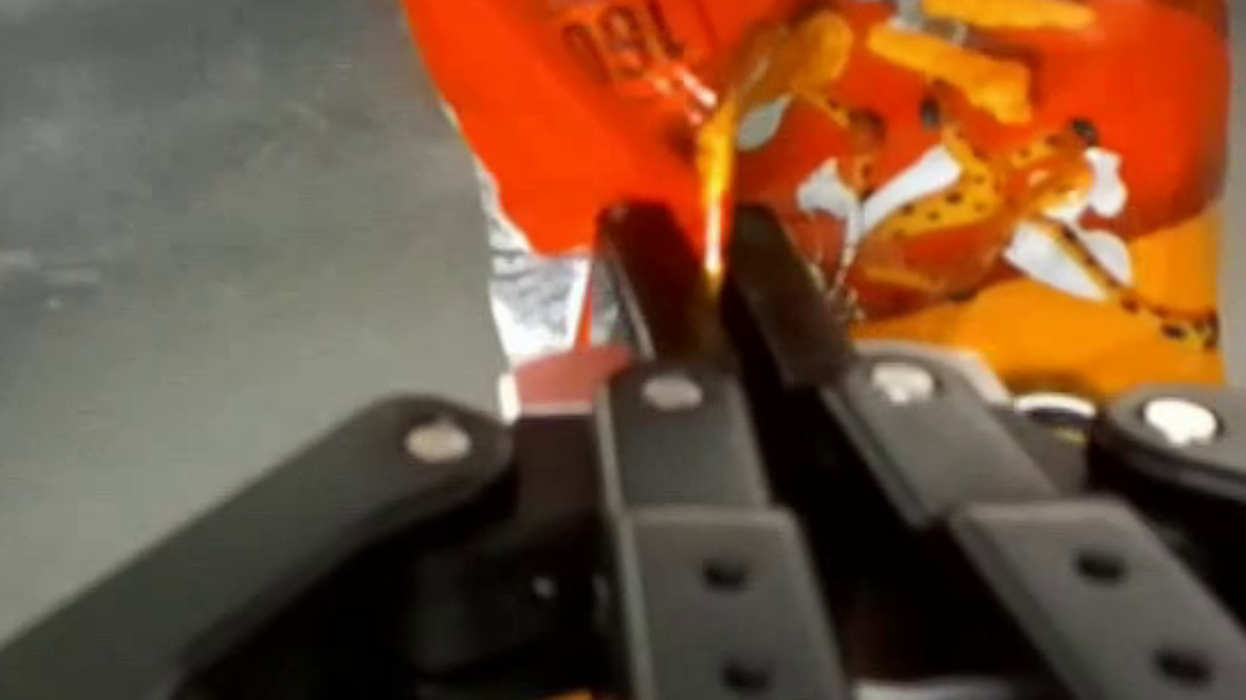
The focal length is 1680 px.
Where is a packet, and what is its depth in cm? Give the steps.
Position in the image: (836, 19)
Edges: (428, 59), (1224, 110)
Span in the image = √((1224 - 428)² + (110 - 59)²) = 798 px
Real span ≈ 8.2 cm
Depth = focal length × real span / span in the image = 1680 × 8.2 / 798 = 17.3 cm
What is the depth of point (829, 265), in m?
0.167
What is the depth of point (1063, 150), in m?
0.170
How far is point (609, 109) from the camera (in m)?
0.164
